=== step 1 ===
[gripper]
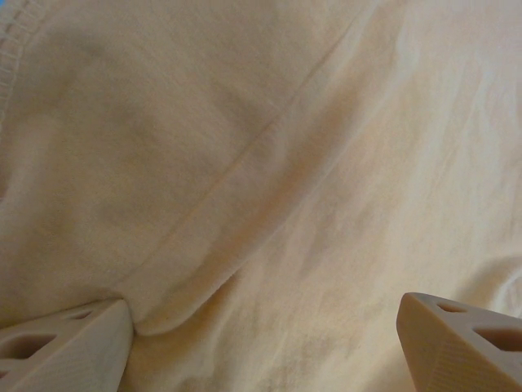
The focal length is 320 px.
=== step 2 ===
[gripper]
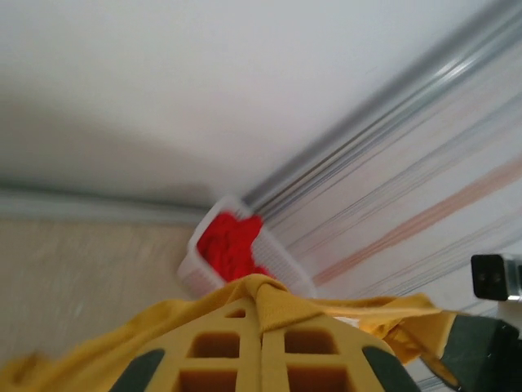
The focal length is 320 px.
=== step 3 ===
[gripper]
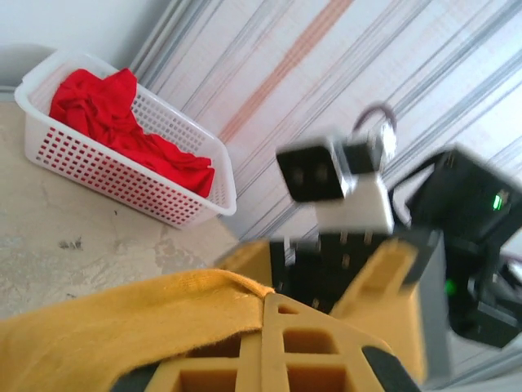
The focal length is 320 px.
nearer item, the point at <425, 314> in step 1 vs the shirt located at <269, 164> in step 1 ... the point at <425, 314> in step 1
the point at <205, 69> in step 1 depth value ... 3.9 inches
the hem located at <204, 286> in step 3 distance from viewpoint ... 3.3 inches
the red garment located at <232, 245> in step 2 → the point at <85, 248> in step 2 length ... 12.3 inches
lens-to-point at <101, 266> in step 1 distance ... 3.4 inches
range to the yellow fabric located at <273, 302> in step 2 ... 3.2 inches
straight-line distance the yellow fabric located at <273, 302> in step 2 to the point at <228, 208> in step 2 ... 27.5 inches
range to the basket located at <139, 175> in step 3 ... 18.3 inches
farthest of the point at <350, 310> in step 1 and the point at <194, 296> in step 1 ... the point at <350, 310> in step 1
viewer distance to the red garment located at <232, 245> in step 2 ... 29.2 inches
